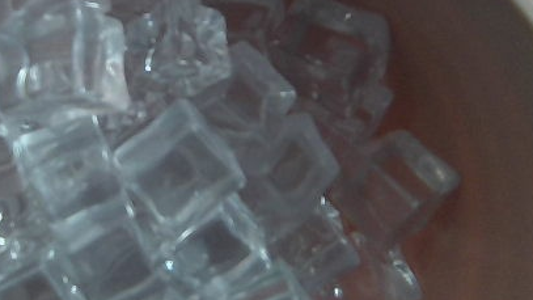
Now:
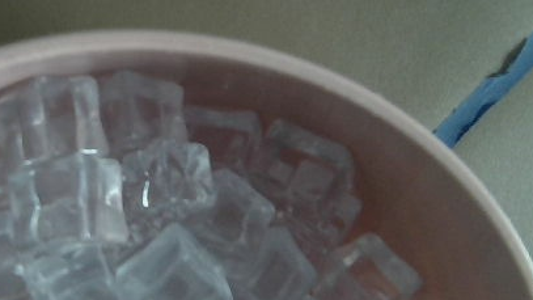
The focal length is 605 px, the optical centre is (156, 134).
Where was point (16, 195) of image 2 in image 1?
[2, 54]
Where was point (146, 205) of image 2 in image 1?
[151, 75]
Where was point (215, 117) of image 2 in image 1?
out of view
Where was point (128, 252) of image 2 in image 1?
[129, 132]
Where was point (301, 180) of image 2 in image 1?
[328, 62]
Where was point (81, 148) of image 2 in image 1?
out of view
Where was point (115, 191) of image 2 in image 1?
[117, 60]
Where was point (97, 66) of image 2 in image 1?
out of view
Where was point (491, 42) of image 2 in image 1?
out of view
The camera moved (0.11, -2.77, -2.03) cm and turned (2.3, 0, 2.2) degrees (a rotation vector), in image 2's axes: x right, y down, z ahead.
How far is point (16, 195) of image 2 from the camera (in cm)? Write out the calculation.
Match in image 1: (2, 54)
Lens distortion: small
Corrected for the turn = (2, 54) rotated by (-2.3, 0, -2.2) degrees = (0, 85)
Shift in y = 85 - 195 = -110 px
Pixels from centre = 85 - 134 = -49 px
Depth = (focal length * move down - pixels from centre * move ahead) / shift = (605 * (-2.77) - (-49) * (-2.03)) / (-110) = (-1675.85 - 99.47) / (-110) = -1775.32 / (-110) = 16.1 cm
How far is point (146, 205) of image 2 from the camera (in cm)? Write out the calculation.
Match in image 1: (151, 75)
Lens distortion: small
Corrected for the turn = (151, 75) rotated by (-2.3, 0, -2.2) degrees = (149, 100)
Shift in y = 100 - 205 = -105 px
Pixels from centre = 100 - 134 = -34 px
Depth = (focal length * move down - pixels from centre * move ahead) / shift = (605 * (-2.77) - (-34) * (-2.03)) / (-105) = (-1675.85 - 69.02) / (-105) = -1744.87 / (-105) = 16.6 cm
